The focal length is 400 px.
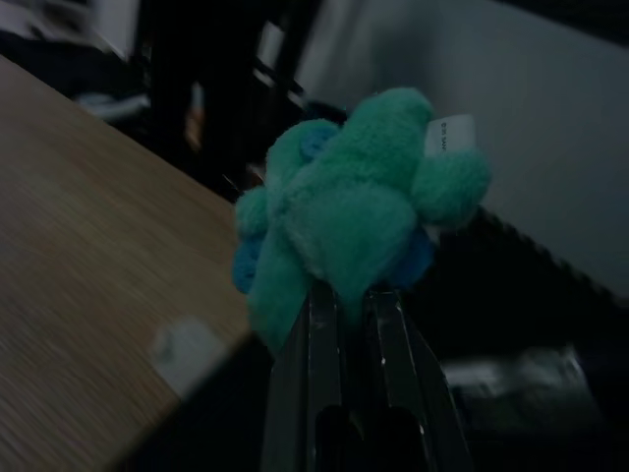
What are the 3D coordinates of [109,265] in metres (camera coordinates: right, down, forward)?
(-0.154, 0.023, 0.293)

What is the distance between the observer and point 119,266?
0.968 feet

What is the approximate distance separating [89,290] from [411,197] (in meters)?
0.253

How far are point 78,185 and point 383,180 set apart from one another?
32.7 cm

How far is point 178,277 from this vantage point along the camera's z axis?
0.305 m

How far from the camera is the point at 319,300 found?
92mm

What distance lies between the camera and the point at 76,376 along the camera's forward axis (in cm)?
23.6

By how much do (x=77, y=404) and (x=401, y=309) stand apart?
0.222 m

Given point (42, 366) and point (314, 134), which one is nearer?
point (314, 134)

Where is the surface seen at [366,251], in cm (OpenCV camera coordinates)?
(1.2, 0.4, 9.7)

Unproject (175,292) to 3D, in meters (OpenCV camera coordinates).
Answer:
(-0.088, 0.036, 0.246)

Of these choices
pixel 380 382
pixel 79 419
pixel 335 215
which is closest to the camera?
pixel 380 382

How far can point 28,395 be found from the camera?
0.727ft

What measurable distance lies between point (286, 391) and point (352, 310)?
0.098 ft

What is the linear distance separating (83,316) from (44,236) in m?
0.078

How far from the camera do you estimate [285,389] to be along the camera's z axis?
0.072 m

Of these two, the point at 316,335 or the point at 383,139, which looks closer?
the point at 316,335

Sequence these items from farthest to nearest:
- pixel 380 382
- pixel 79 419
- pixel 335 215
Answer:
1. pixel 79 419
2. pixel 335 215
3. pixel 380 382

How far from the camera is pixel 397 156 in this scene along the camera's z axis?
107 mm

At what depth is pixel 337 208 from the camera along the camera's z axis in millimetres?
102

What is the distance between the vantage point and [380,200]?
0.101 metres

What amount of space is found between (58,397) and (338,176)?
22.4cm

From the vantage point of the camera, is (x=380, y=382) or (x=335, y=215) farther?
(x=335, y=215)
